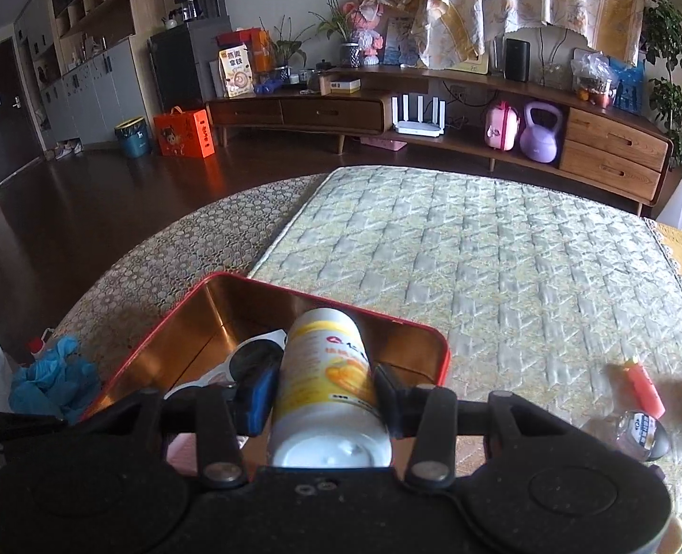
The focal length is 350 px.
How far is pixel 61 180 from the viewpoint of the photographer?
234.5cm

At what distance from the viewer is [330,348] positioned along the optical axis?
0.124 m

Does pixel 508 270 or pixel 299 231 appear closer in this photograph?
pixel 508 270

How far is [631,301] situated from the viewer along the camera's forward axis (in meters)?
0.278

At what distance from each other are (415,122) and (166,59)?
1.663 meters

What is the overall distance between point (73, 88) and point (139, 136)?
1462mm

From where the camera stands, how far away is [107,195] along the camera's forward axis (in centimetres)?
183.3

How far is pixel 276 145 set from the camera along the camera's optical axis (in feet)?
6.485

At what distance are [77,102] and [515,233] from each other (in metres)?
3.922

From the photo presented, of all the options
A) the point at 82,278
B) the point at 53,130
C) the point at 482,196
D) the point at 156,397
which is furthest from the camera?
the point at 53,130

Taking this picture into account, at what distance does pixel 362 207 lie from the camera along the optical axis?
1.378 ft

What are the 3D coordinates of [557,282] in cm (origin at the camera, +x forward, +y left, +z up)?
(30.9, -21.9, -0.4)

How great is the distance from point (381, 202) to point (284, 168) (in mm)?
1422

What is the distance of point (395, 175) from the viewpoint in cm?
46.3

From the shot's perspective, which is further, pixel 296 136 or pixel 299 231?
pixel 296 136

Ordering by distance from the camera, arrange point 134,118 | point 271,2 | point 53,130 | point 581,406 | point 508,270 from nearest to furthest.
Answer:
point 581,406 → point 508,270 → point 271,2 → point 134,118 → point 53,130

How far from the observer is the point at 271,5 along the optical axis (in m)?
1.627

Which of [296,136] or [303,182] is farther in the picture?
[296,136]

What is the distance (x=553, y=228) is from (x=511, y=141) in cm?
119.4

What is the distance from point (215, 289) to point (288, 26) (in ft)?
6.835

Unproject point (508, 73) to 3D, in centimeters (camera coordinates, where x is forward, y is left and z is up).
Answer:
(131.8, -79.2, 96.0)

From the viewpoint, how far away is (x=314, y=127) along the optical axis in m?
1.708

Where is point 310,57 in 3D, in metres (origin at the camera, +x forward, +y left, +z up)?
(1.769, 0.165, 1.288)
